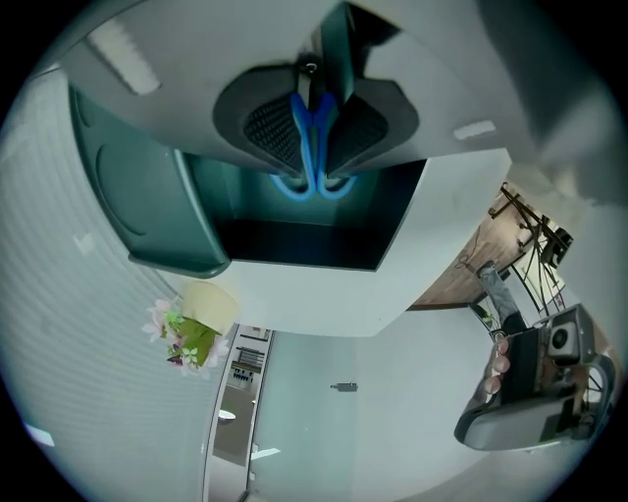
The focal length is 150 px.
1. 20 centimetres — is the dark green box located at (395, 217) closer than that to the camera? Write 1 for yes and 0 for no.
1
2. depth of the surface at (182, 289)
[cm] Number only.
33
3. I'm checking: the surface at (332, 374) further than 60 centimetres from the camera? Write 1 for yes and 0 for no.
1
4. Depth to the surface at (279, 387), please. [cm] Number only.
115
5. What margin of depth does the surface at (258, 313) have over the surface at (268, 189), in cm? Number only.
23
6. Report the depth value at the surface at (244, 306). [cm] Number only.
34
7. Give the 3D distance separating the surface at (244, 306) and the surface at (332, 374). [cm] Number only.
140
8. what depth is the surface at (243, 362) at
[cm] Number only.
146
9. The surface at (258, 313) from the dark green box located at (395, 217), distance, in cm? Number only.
38
